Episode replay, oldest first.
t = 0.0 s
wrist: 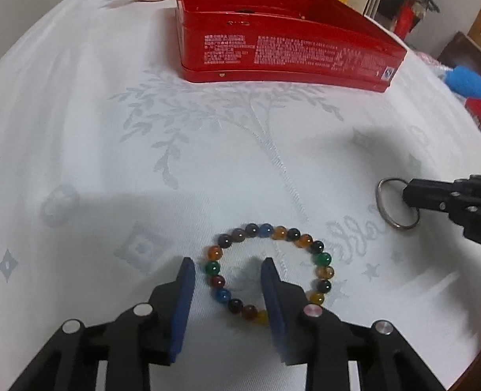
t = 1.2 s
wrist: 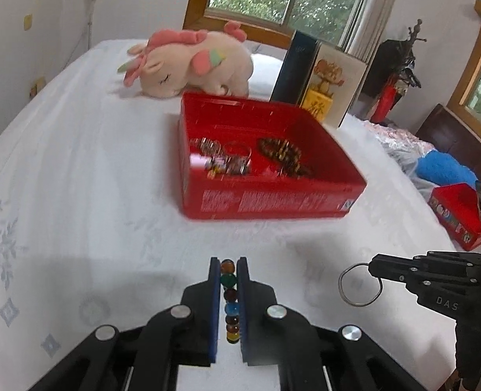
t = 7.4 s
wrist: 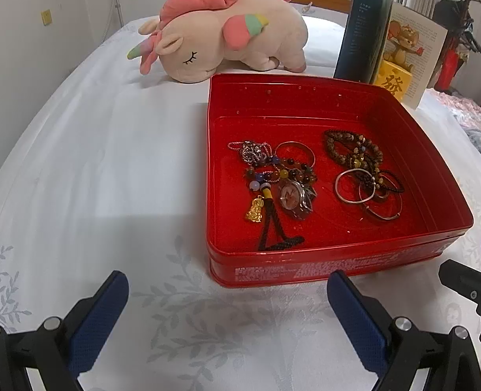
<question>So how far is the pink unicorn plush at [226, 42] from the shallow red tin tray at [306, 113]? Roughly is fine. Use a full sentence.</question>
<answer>Going straight from the pink unicorn plush at [226, 42] to the shallow red tin tray at [306, 113] covers 16 centimetres.</answer>
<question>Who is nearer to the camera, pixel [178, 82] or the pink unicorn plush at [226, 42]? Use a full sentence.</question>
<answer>Of pixel [178, 82] and the pink unicorn plush at [226, 42], the lower depth value goes to the pink unicorn plush at [226, 42].</answer>
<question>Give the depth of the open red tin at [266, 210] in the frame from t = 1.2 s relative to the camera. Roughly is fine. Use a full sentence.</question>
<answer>Looking through the camera, the open red tin at [266, 210] in the frame from t = 1.2 s is about 29 centimetres away.</answer>
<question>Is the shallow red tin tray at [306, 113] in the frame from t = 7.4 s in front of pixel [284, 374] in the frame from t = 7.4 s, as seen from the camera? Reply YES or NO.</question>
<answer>NO.</answer>
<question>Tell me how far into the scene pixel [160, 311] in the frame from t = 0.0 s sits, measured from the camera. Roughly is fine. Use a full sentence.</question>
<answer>The camera sees pixel [160, 311] in the frame from t = 0.0 s at a depth of 8 centimetres.</answer>
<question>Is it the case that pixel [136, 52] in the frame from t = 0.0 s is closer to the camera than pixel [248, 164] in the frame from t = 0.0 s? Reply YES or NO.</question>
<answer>NO.</answer>
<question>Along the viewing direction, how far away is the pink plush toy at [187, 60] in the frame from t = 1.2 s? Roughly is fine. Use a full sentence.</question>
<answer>The distance from the camera to the pink plush toy at [187, 60] in the frame from t = 1.2 s is 43 centimetres.</answer>
